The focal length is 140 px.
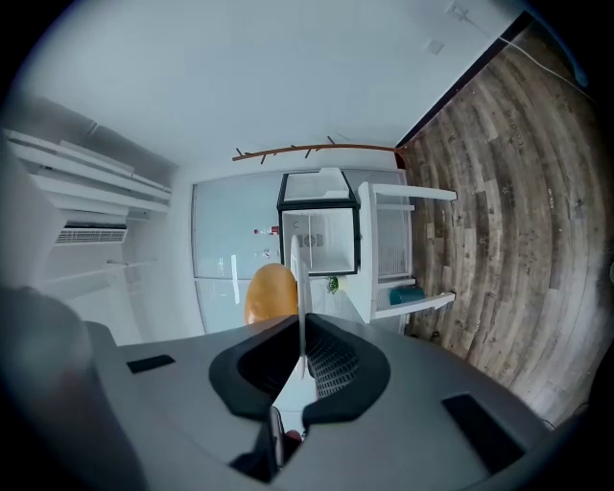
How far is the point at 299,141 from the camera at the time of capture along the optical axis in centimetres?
124.1

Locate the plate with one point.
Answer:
[300, 277]

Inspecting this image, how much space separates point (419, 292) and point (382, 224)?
2.392 feet

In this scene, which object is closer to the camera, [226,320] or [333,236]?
[333,236]

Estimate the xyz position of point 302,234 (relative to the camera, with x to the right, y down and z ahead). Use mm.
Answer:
(-24, -63, 1033)

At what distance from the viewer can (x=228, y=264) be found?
1360mm

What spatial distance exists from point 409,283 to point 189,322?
2556mm

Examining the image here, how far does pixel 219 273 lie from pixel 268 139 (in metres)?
1.423

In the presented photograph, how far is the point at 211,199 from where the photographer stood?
1.335m

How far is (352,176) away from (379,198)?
1.081 feet

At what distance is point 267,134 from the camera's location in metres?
1.097

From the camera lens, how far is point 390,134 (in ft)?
3.475

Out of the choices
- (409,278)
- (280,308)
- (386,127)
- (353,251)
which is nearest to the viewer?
(280,308)

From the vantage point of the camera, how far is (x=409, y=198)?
1.253 m

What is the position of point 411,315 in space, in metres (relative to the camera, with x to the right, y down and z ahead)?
(1.110, 0.771, 1.239)

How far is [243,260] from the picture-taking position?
1355 mm

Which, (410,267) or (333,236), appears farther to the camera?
(410,267)

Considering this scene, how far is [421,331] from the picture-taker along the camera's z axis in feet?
3.429
